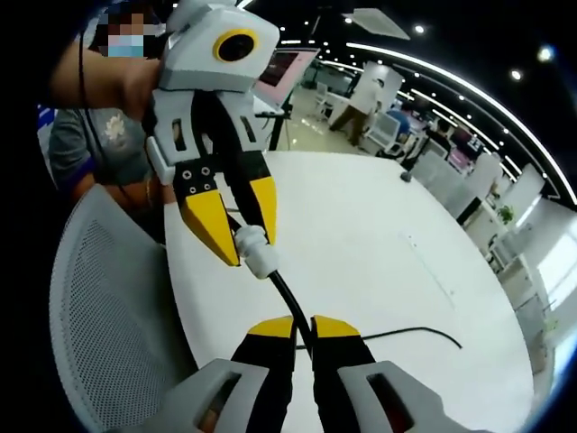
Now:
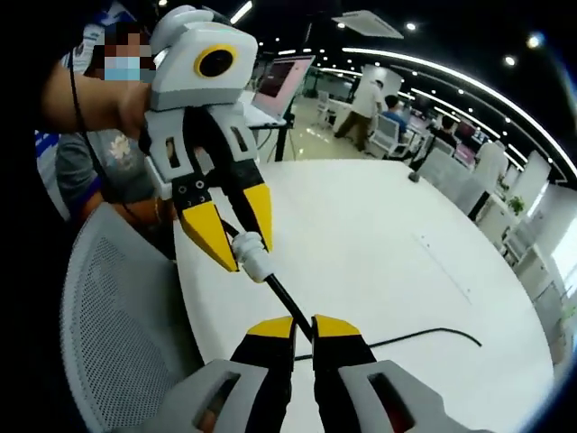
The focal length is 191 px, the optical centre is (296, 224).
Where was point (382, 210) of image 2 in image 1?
[373, 207]
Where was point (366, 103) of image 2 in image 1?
[365, 99]
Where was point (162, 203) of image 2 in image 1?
[156, 186]
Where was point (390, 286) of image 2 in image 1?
[376, 283]
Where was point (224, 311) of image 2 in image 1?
[213, 299]
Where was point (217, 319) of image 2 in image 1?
[205, 307]
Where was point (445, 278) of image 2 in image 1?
[430, 279]
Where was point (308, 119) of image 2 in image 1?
[304, 110]
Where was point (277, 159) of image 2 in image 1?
[271, 148]
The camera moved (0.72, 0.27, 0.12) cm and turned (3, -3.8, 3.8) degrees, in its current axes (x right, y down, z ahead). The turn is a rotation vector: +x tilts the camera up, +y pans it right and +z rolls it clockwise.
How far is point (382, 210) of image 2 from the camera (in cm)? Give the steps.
In image 1: (373, 207)
Lens distortion: too large to triangulate
Estimated depth ≈ 55.2 cm
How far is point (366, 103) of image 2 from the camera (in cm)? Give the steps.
In image 1: (365, 99)
Lens distortion: too large to triangulate
Estimated depth ≈ 265.3 cm
